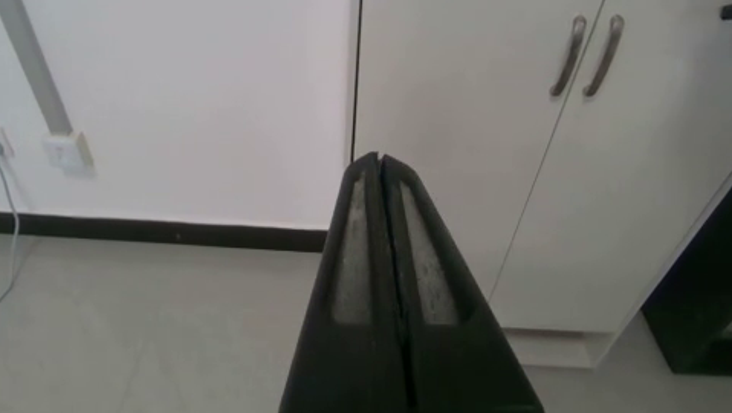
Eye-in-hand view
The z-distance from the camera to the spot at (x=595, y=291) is 29.8 inches.
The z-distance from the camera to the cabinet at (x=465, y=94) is 20.4 inches.
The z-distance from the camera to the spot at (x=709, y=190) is 24.1 inches.
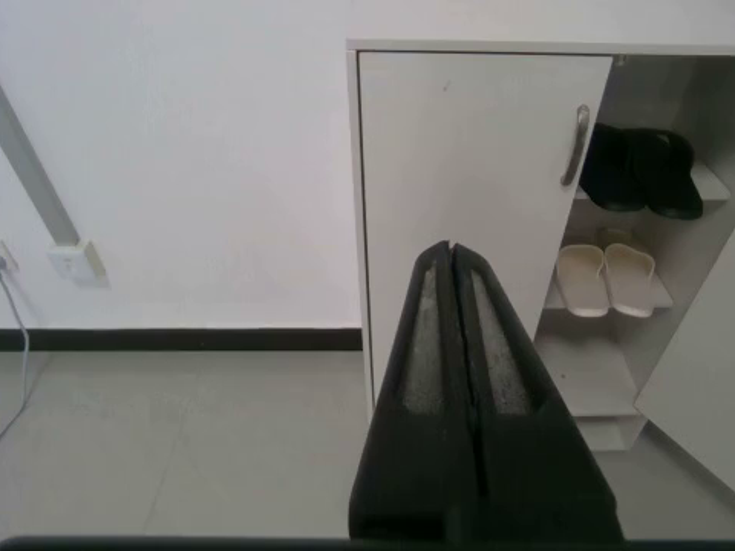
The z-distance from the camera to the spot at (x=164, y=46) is 26.4 inches.
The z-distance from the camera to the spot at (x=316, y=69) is 26.7 inches.
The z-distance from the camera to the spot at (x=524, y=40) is 15.8 inches.
